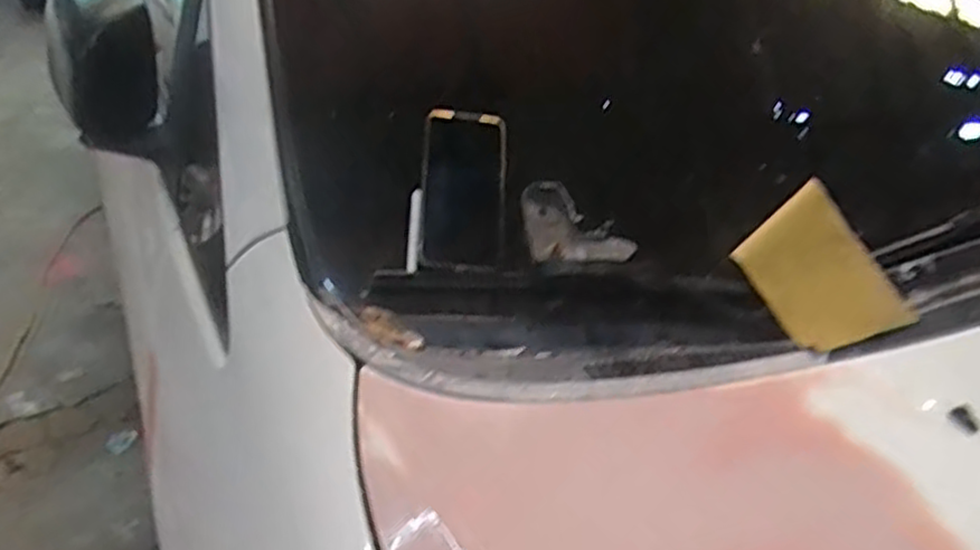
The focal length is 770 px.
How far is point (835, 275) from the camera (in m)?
0.760
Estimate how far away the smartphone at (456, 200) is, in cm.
73.5
